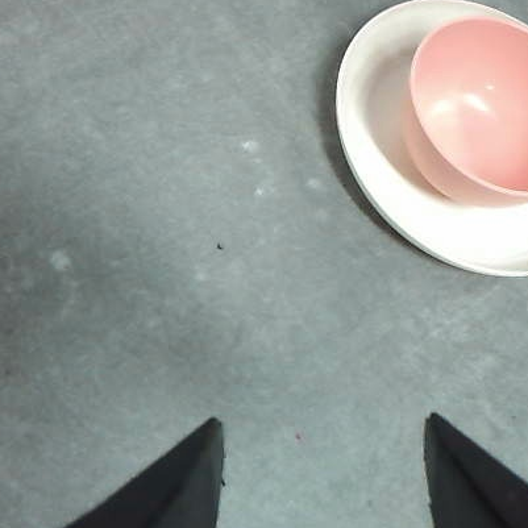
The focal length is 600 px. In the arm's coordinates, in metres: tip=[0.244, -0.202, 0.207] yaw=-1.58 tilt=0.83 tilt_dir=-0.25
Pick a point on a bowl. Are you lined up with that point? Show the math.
Bowl: pixel (502, 115)
Going straight down, the gripper lands at: (235, 512)
Gap right in the picture ≈ 0.164 m
Gap up in the picture ≈ 0.255 m
Picture right, in the arm's axes = (cos(yaw), sin(yaw)) = (cos(-1.58), sin(-1.58)) = (-0.009, -1.000)
Picture up, in the arm's axes = (-sin(yaw), cos(yaw)) = (1.000, -0.009)
Move = gap right · picture right + gap up · picture up = 0.164 · (-0.009, -1.000) + 0.255 · (1.000, -0.009) = (0.254, -0.166) m
Goal = tip + move = (0.244, -0.202) + (0.254, -0.166) = (0.498, -0.368) m
Distance to move = √(0.254² + (-0.166)²) = 0.303 m
Lined up (within 0.02 m)? 0.303 ≥ 0.02, so no
